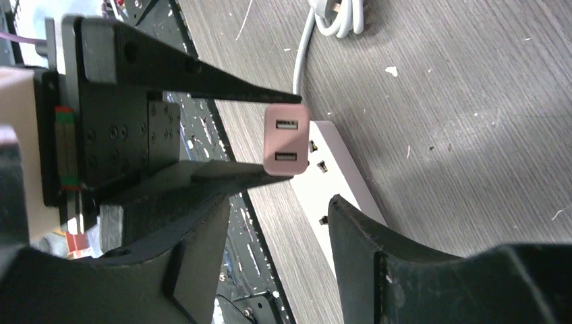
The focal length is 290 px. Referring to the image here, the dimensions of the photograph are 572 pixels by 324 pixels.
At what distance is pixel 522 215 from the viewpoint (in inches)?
7.40

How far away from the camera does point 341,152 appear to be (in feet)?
0.804

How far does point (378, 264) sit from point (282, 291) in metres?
0.273

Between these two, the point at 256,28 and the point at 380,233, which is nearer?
the point at 380,233

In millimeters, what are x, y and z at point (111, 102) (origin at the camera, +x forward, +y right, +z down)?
(116, -68, -25)

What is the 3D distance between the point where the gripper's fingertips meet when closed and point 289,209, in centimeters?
15.3

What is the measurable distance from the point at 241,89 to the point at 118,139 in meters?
0.064

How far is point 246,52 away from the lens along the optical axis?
0.315 meters

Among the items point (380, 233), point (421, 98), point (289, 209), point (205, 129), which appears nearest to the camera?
point (380, 233)

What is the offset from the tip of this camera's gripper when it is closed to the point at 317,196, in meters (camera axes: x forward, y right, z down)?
(0.093, 0.032, 0.008)

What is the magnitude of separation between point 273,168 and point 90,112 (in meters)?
0.092

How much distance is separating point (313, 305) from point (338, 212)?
0.211m

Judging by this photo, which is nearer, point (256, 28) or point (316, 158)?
point (316, 158)

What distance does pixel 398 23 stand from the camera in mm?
222

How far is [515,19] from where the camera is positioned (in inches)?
7.15

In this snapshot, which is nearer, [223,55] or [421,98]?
[421,98]

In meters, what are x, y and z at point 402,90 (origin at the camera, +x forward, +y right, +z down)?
(0.225, 0.093, -0.058)

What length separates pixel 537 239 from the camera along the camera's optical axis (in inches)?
7.26

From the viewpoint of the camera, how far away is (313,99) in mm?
272

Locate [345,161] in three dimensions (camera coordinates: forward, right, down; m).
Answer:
(0.241, 0.052, -0.003)

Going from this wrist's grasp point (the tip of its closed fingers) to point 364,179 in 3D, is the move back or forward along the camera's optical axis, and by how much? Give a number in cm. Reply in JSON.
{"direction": "forward", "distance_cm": 10.1}

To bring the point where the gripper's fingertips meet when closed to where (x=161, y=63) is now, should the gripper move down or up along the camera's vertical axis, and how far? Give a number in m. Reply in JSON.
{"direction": "up", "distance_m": 0.059}

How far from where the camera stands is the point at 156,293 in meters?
0.066

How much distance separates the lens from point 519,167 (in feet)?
0.612

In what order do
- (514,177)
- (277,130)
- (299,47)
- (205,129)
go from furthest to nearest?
(205,129), (299,47), (514,177), (277,130)

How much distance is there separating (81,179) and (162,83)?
0.157 ft

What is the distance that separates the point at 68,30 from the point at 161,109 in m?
0.068
